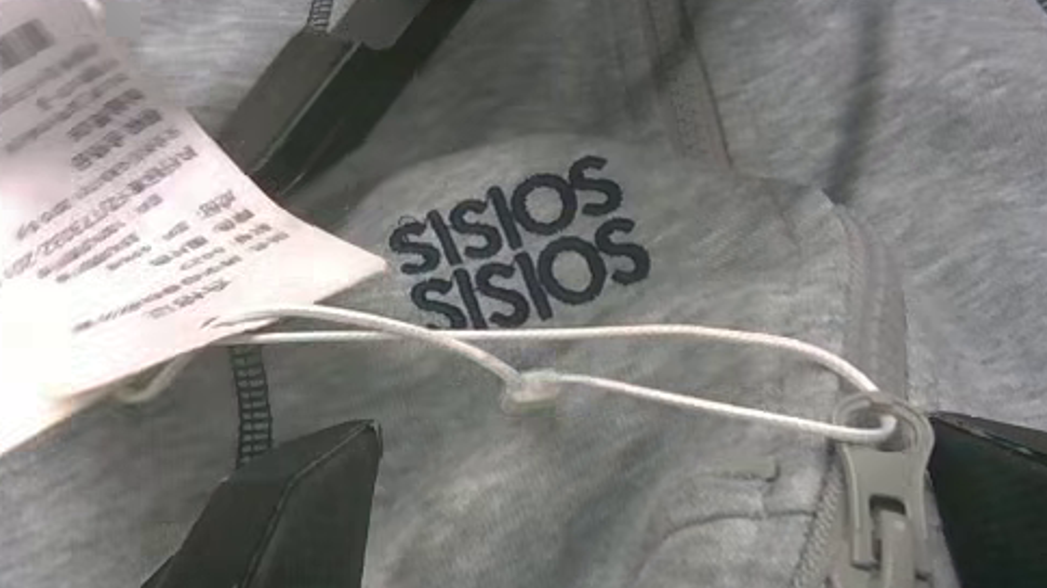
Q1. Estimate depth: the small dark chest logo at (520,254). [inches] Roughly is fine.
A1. 6 inches

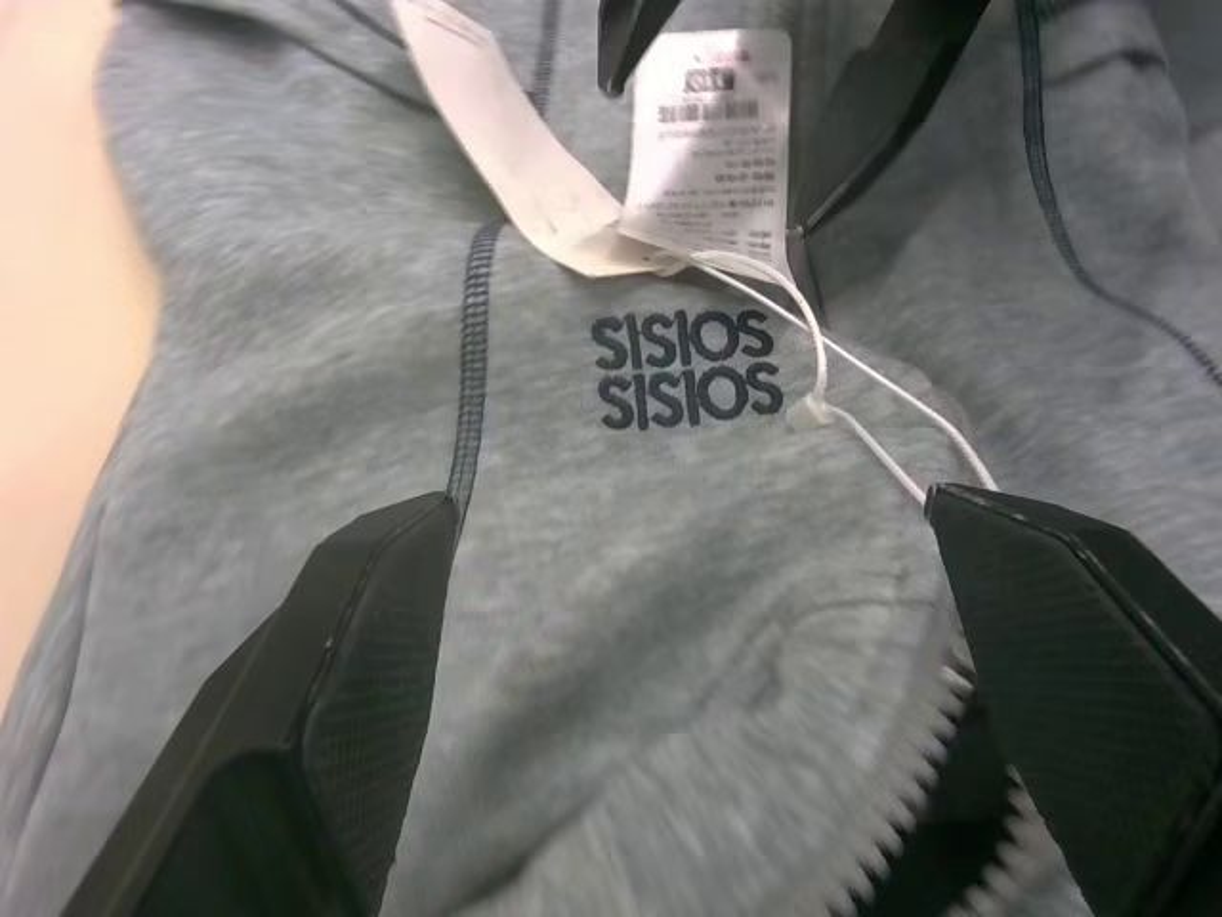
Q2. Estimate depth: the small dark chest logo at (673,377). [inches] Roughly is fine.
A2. 6 inches

